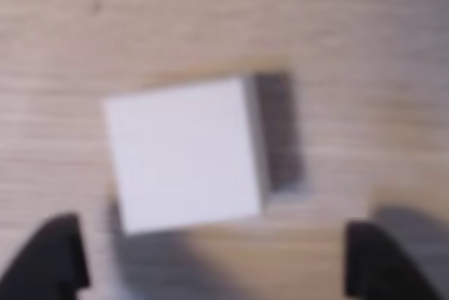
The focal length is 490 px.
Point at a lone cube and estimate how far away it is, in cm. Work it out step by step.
Location: (184, 153)
Edge pixels: (177, 86), (197, 225)
Apparent span = √((197 − 177)² + (225 − 86)²) = 140 px
Real span ≈ 3.3 cm
Distance = focal length × real span ÷ apparent span = 490 × 3.3 ÷ 140 = 11.6 cm
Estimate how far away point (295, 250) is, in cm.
13.9
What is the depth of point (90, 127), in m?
0.137
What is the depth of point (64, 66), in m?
0.136
